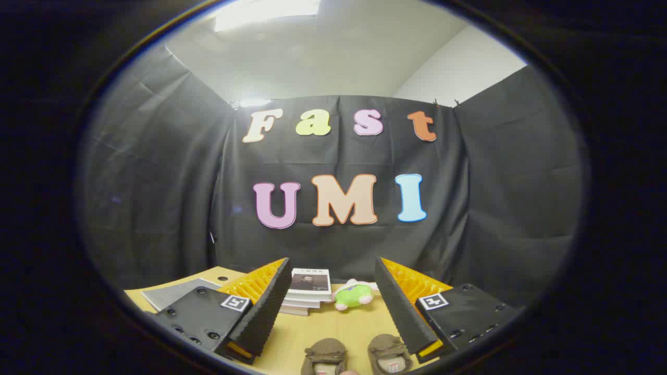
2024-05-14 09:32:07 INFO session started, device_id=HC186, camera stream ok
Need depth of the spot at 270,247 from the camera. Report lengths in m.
0.937 m, roughly.
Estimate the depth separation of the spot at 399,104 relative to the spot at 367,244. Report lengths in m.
The gap is 0.143 m.
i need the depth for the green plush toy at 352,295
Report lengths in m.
It's about 0.485 m away.
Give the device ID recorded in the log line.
HC186
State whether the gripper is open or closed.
The gripper is open.
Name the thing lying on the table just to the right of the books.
a green and white plush toy
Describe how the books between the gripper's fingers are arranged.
stacked in a pile
